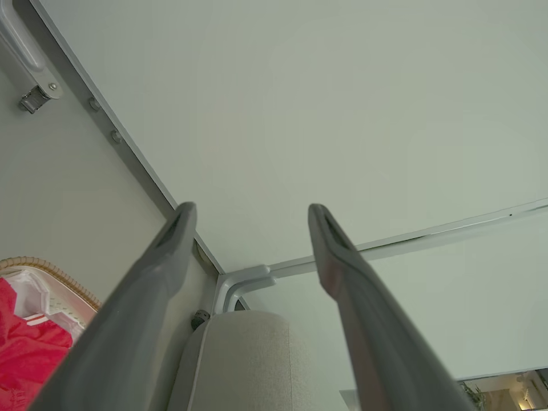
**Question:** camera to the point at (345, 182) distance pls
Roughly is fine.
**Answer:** Approximately 31 inches.

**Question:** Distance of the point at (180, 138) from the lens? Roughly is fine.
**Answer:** 28 inches, roughly.

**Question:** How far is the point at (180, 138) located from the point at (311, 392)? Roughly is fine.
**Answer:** The distance is about 28 inches.

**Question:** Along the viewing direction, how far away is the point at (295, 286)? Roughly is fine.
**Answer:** Somewhere near 41 inches.

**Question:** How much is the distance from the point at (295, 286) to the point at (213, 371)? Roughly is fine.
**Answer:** Approximately 19 inches.

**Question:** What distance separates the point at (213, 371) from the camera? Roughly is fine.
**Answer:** Roughly 24 inches.

